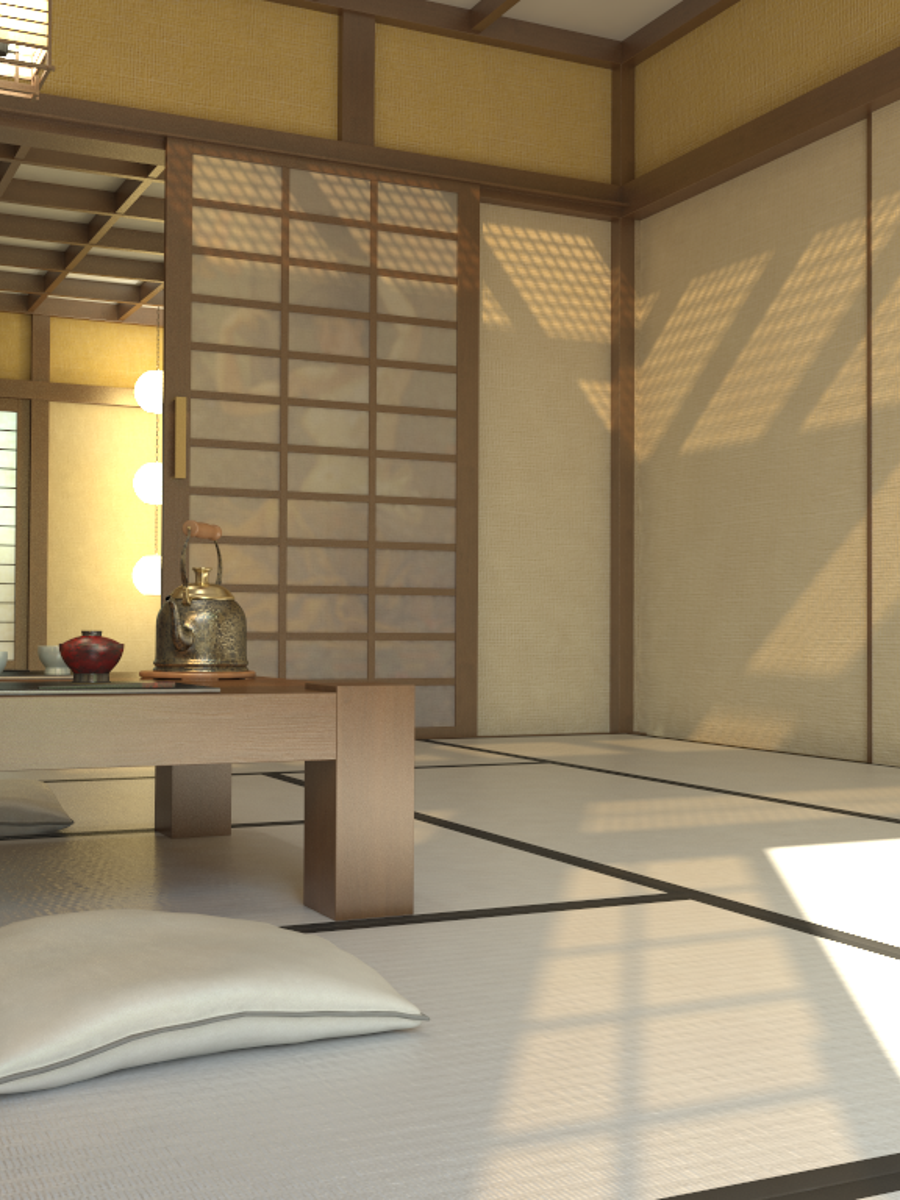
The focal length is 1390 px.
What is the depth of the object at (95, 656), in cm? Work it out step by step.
Edges: (58, 649), (123, 649)
Real size ≈ 10.0 cm
Size in pixels = 123 - 58 = 65 px
Distance from the camera = focal length · real size / size in pixels = 1390 · 10.0 / 65 = 213.8 cm
